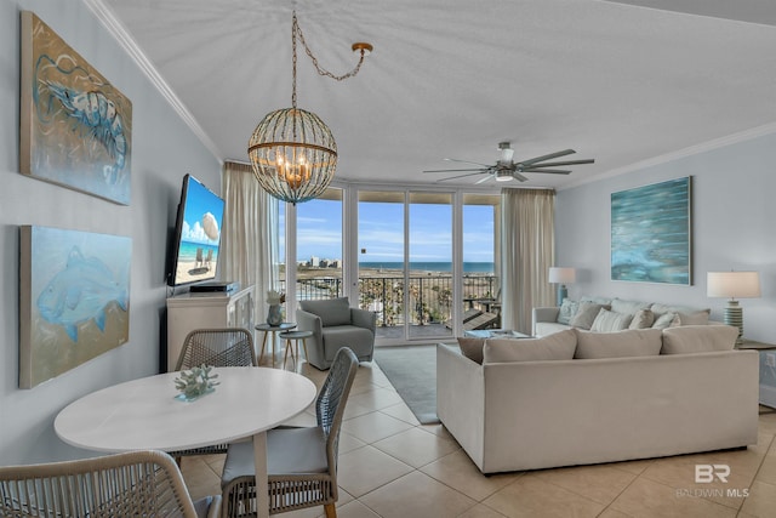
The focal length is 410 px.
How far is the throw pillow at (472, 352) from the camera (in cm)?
272.9
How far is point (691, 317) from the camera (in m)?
3.79
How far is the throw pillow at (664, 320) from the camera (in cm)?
376.4
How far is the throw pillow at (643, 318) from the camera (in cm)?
407.8
